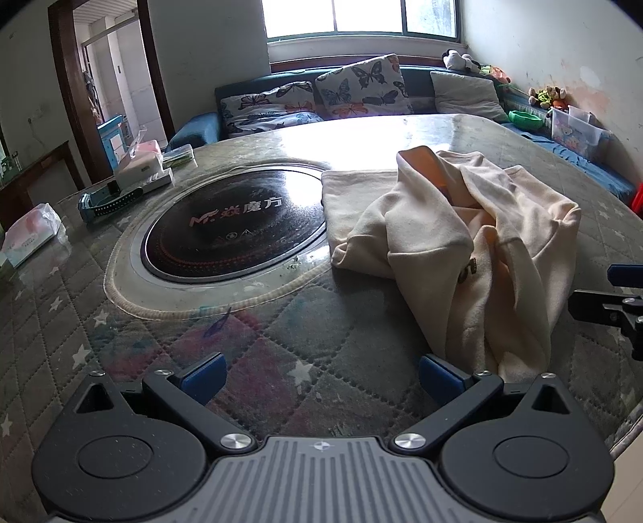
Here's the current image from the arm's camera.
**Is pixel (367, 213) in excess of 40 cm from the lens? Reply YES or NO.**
NO.

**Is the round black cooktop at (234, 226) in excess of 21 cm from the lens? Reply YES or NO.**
YES.

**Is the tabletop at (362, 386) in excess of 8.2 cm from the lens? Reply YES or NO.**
YES.

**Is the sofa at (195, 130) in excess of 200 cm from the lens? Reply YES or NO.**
NO.

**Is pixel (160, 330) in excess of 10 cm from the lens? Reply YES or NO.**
YES.

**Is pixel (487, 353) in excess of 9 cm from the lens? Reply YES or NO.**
YES.

